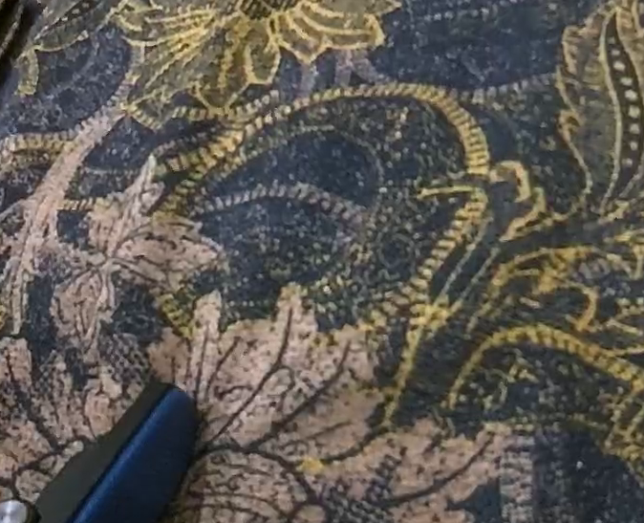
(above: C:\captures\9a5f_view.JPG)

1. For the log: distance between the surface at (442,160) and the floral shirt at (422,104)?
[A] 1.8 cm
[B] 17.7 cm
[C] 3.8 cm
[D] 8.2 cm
A
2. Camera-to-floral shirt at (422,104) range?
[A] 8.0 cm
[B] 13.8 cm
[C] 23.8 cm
B
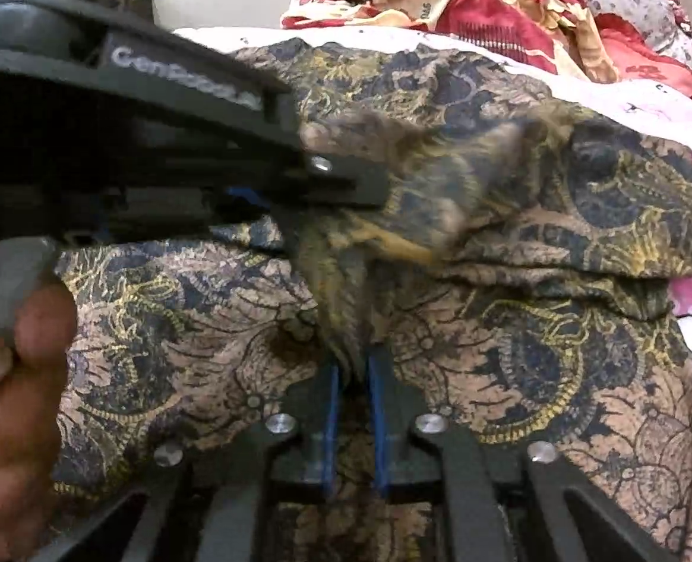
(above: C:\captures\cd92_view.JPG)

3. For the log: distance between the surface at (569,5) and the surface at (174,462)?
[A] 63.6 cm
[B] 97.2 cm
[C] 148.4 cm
B
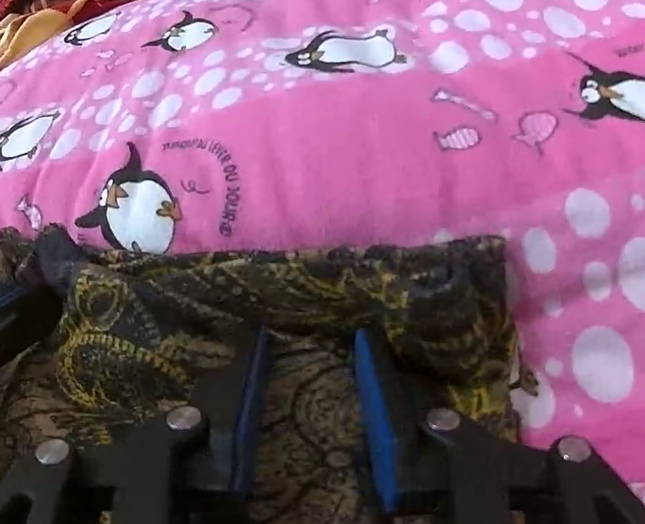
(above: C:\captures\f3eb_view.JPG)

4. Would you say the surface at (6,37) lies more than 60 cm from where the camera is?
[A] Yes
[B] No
B
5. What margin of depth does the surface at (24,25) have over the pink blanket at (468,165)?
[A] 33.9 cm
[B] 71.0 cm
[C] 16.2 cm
C
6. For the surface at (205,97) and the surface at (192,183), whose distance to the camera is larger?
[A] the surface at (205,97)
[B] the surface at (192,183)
A
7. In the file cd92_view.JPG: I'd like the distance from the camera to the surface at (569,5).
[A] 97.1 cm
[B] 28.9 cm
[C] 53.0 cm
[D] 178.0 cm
C
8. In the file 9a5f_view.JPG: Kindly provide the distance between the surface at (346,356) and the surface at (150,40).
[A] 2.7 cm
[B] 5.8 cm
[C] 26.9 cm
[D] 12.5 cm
D
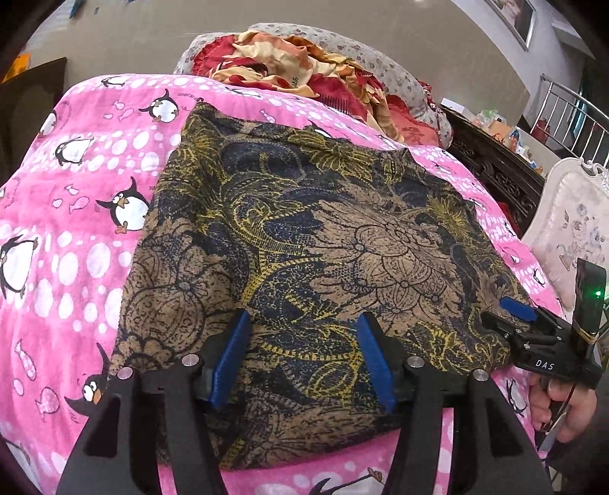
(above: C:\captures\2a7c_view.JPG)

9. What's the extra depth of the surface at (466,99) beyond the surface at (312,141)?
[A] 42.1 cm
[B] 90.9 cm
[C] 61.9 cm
B
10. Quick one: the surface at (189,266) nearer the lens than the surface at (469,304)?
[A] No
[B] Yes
B
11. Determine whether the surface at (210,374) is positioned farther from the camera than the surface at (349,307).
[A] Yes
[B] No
B
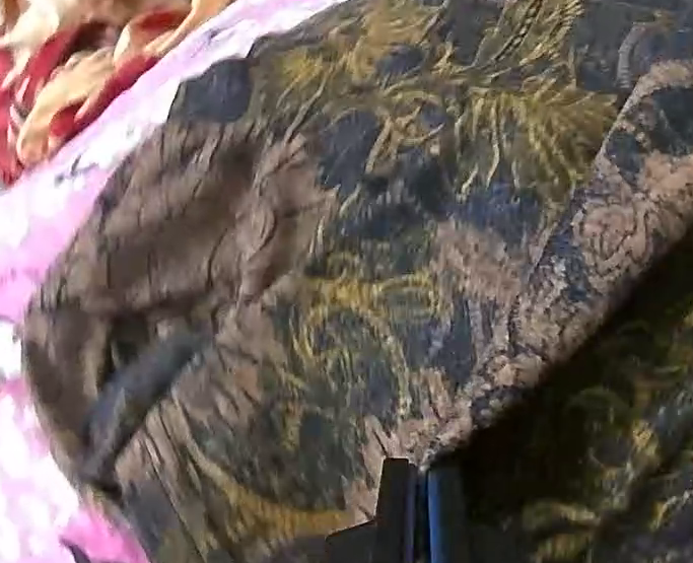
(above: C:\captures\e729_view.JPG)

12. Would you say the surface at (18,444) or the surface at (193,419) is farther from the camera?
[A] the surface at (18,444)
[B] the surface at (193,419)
A
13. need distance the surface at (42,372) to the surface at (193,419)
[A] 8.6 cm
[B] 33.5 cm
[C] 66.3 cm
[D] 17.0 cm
A
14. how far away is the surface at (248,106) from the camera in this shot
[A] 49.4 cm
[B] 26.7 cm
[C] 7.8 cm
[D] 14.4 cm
B
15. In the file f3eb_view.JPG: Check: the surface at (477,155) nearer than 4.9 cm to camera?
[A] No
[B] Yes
A
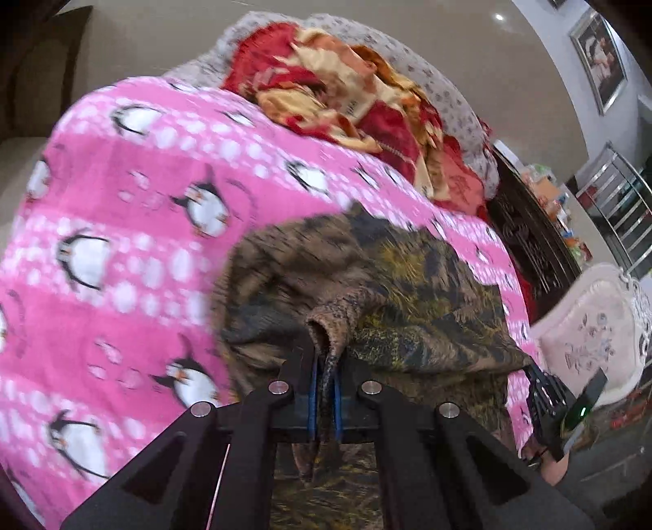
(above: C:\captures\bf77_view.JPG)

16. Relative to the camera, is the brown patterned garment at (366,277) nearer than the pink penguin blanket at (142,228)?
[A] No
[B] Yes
A
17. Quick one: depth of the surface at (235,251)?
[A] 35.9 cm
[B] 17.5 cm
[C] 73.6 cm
B
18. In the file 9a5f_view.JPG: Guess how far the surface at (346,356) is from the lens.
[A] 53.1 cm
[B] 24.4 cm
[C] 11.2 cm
C
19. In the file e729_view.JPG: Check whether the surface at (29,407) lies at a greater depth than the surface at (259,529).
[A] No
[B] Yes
B
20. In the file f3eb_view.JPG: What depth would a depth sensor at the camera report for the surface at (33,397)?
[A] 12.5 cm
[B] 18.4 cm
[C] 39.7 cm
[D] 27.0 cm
A
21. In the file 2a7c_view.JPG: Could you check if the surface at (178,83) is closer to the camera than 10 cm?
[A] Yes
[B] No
B
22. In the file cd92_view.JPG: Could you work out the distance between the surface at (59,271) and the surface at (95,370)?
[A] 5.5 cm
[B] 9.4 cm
B
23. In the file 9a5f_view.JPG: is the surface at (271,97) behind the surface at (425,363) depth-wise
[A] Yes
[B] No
A
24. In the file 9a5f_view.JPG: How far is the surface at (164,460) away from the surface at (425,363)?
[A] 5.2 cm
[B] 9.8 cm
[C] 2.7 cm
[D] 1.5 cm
A
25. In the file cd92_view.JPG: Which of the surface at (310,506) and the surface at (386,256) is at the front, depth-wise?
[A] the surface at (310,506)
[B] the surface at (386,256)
A
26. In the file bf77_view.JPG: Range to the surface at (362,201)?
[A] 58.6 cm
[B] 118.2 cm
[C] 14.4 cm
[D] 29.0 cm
D
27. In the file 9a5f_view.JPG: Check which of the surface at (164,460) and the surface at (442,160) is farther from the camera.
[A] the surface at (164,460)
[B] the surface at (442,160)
B
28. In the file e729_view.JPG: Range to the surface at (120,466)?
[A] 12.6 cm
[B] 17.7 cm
B
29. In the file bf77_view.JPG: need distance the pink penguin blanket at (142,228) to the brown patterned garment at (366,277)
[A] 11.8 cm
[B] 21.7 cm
B
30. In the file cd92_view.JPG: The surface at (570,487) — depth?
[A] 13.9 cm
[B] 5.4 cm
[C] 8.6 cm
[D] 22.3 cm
B
